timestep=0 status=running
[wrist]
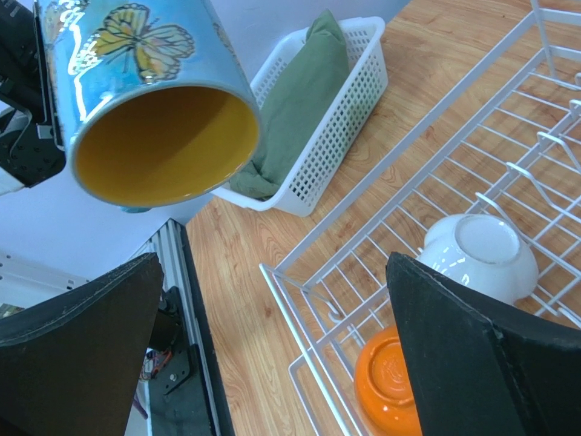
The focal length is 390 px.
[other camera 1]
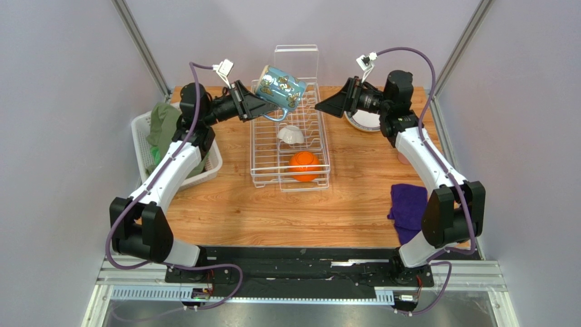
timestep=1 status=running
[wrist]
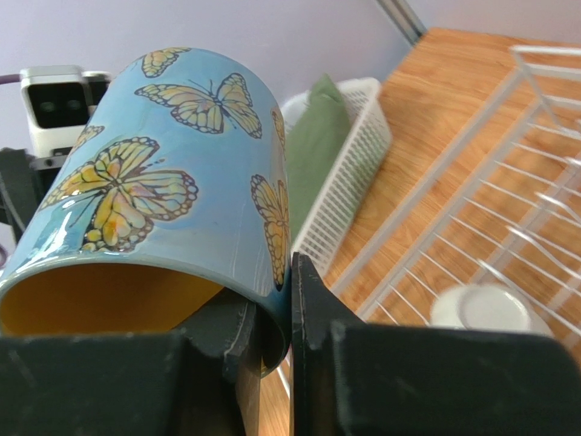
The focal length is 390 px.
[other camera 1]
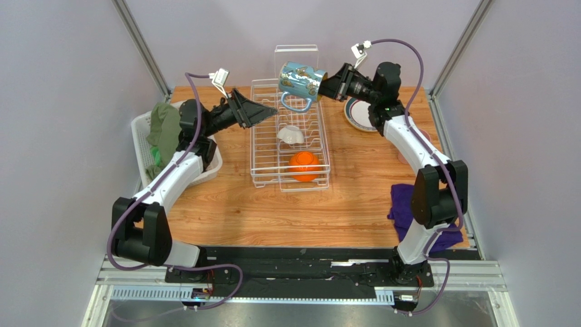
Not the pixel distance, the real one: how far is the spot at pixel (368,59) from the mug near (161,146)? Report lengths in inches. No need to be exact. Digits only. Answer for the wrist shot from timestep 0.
18
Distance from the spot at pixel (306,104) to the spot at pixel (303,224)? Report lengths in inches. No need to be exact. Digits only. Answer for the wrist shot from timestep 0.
8
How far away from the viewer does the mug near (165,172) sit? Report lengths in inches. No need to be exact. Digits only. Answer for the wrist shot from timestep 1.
4
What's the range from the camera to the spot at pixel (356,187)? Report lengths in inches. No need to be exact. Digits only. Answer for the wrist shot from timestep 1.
24
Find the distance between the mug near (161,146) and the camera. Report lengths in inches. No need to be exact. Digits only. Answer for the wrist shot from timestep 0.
8
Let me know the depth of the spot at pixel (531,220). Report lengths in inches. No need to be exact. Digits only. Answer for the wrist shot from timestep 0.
17
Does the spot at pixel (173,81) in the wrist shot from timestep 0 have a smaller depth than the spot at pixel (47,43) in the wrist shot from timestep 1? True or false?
True
